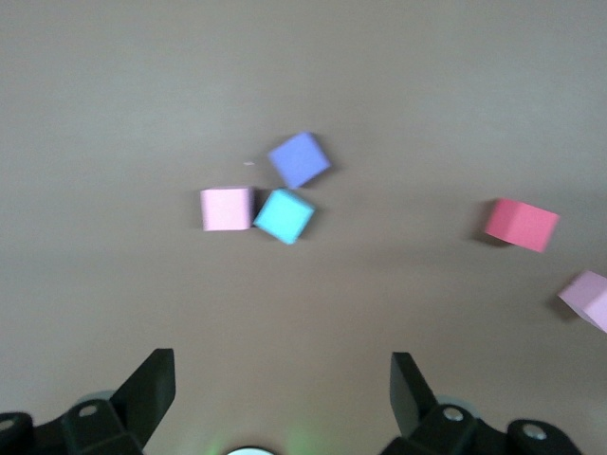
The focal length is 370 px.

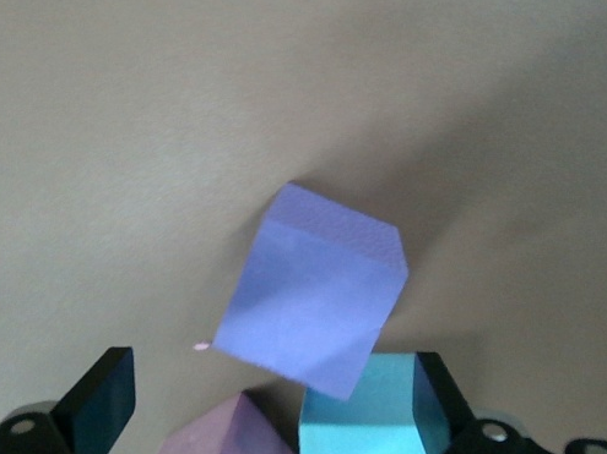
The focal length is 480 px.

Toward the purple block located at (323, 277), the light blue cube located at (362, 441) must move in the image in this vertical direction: up.
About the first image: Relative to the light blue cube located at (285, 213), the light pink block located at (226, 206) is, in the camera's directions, 8.7 cm to the left, 1.1 cm up and 0.5 cm forward.
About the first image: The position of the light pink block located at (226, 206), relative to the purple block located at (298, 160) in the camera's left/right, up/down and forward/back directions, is 10.6 cm to the left, 6.2 cm down and 2.4 cm forward.
